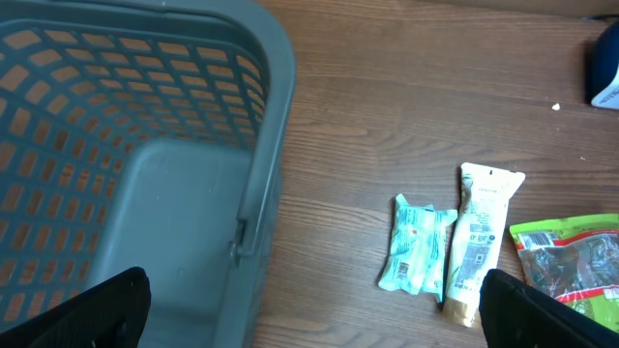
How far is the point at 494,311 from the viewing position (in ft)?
0.265

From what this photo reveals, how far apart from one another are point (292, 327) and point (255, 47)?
0.354 meters

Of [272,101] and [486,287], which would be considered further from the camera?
[272,101]

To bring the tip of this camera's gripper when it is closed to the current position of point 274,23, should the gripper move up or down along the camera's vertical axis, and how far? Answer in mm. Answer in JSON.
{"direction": "up", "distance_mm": 136}

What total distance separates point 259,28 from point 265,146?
8.6cm

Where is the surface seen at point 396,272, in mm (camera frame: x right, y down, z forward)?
(110, 125, 403)

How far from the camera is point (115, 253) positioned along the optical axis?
42.6 centimetres

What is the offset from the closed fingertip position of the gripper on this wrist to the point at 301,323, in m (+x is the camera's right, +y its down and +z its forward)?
(-0.012, 0.165, 0.324)

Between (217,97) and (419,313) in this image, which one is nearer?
(217,97)

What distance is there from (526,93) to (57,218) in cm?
66.3

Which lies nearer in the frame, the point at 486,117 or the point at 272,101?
the point at 272,101

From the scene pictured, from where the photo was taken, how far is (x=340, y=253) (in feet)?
1.439

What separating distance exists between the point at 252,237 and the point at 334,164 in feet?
1.020

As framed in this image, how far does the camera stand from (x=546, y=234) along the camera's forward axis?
15.63 inches

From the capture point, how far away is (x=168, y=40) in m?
0.250

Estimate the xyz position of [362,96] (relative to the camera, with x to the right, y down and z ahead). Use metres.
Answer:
(0.081, -0.126, 0.499)

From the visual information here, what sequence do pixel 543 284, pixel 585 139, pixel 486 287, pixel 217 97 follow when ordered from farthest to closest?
pixel 585 139 > pixel 543 284 > pixel 217 97 > pixel 486 287

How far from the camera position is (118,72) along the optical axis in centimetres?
31.1

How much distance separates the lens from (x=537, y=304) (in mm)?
69

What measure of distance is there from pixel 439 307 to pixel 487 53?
403mm

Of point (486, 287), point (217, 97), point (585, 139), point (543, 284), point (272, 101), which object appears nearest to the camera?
point (486, 287)

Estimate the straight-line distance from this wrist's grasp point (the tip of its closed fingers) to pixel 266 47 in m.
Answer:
0.164

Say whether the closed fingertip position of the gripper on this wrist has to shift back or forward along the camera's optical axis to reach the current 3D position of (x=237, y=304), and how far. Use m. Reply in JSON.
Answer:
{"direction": "forward", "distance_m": 0.097}

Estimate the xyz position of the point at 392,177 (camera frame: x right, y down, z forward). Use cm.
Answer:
(11.9, 0.3, 46.3)

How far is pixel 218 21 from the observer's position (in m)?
0.222

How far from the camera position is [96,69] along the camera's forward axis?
31.3 centimetres

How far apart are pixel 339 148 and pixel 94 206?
343 millimetres
